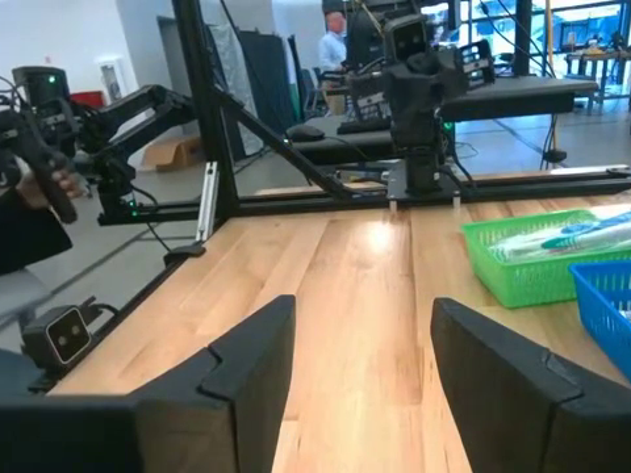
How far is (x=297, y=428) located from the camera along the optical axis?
1.019 feet

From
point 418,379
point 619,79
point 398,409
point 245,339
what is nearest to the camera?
point 245,339

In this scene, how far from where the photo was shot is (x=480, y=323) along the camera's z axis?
3.35 inches

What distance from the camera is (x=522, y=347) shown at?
74 mm

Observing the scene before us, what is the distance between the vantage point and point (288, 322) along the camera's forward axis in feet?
0.29

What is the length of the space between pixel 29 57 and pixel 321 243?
5661 mm

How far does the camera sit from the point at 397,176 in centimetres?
83.2

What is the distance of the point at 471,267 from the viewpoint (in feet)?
1.66

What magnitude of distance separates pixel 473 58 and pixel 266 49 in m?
4.70

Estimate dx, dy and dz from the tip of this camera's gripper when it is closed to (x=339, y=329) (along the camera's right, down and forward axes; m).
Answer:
(0.010, 0.073, 0.313)

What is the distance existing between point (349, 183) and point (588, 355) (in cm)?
63.5

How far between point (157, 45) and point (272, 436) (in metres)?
6.07

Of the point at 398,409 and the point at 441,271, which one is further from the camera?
the point at 441,271

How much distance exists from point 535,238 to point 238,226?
19.27 inches

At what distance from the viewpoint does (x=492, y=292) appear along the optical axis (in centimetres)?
44.0

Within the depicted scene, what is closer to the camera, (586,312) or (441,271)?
(586,312)

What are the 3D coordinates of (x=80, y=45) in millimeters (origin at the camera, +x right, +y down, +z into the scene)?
(-2651, -2166, 4902)

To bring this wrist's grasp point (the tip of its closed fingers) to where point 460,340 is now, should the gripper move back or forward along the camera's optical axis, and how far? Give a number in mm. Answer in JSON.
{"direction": "back", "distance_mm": 23}

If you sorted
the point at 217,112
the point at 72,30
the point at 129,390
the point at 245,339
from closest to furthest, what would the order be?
1. the point at 245,339
2. the point at 129,390
3. the point at 217,112
4. the point at 72,30

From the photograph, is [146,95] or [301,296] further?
[146,95]

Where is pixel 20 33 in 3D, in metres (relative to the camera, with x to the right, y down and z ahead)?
(-3.220, -2.222, 4.757)

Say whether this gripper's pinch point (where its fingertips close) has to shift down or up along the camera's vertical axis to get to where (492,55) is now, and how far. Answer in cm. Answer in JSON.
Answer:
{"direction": "up", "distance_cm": 24.7}

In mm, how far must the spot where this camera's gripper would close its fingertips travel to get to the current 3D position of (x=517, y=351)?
41

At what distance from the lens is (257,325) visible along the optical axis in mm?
85

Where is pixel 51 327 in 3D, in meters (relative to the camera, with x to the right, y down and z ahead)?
(-0.244, 0.085, 0.401)

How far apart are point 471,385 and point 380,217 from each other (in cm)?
63.5

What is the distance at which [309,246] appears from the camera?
2.075 ft
